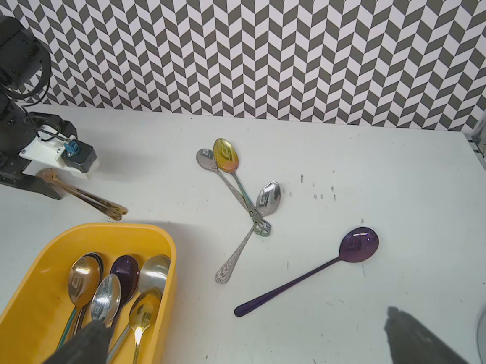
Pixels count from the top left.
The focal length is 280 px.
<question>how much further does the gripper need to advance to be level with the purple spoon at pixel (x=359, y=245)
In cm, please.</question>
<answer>Approximately 23 cm</answer>
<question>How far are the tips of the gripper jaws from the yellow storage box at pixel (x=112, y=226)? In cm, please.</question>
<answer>Approximately 30 cm</answer>
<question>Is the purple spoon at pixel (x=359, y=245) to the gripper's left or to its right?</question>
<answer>Right</answer>
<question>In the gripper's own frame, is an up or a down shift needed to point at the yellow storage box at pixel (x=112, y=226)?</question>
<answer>Down</answer>
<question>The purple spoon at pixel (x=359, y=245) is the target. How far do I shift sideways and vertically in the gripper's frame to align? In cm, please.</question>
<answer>18 cm right, 18 cm down</answer>
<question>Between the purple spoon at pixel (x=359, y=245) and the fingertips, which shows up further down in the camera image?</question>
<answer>The fingertips</answer>
